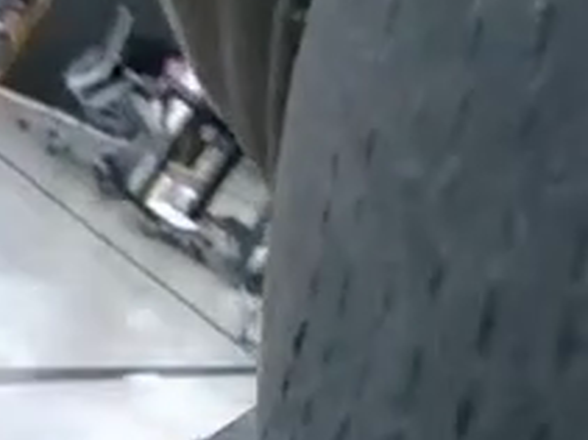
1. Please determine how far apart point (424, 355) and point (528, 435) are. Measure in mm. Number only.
10
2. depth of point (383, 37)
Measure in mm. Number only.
70
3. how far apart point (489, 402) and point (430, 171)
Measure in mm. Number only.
17
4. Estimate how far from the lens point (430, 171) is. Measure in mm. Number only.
63
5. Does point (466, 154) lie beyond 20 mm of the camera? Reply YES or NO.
YES
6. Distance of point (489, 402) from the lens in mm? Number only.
57
